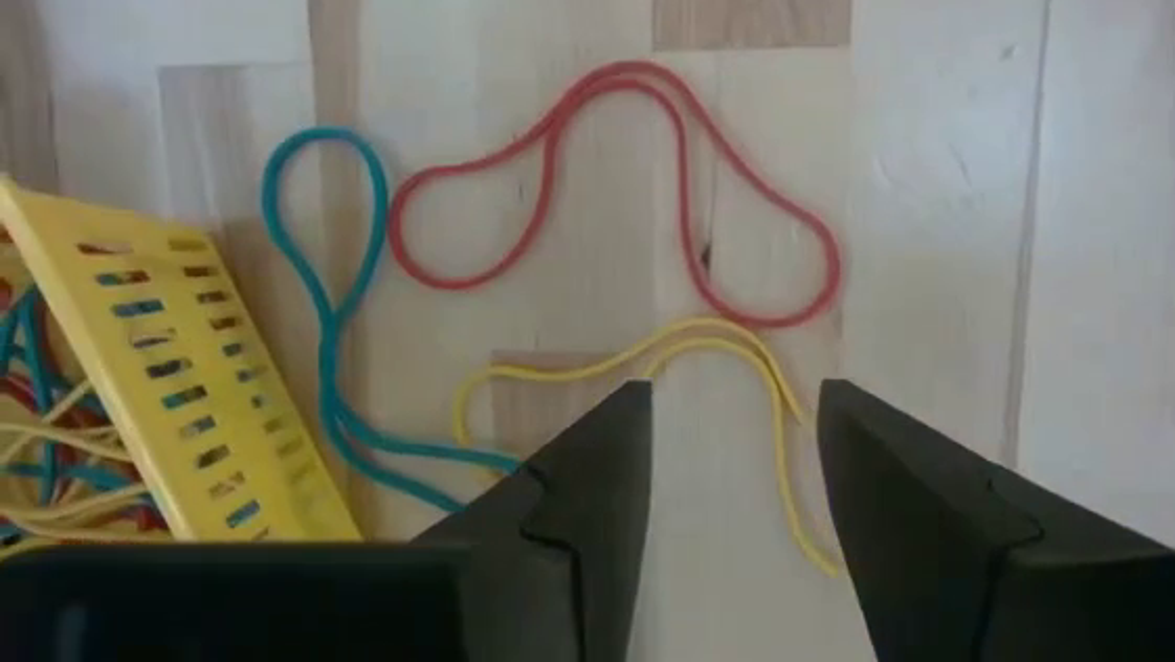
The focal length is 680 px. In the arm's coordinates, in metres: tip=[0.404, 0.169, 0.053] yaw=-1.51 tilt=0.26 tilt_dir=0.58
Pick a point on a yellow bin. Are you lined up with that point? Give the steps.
Yellow bin: at (128, 271)
Spot straight below the gripper: (748, 331)
Offset right in the image ≈ -0.130 m
Offset up in the image ≈ 0.018 m
Image right, in the arm's axes = (cos(yaw), sin(yaw)) = (cos(-1.51), sin(-1.51)) = (0.061, -0.998)
Image up, in the arm's axes = (-sin(yaw), cos(yaw)) = (0.998, 0.061)
Move = offset right × image right + offset up × image up = -0.130 × (0.061, -0.998) + 0.018 × (0.998, 0.061) = (0.010, 0.131) m
Goal = tip + move = (0.404, 0.169) + (0.010, 0.131) = (0.414, 0.300) m
Length of the move = √(0.010² + 0.131²) = 0.131 m
Lined up (within 0.02 m)? 0.131 ≥ 0.02, so no
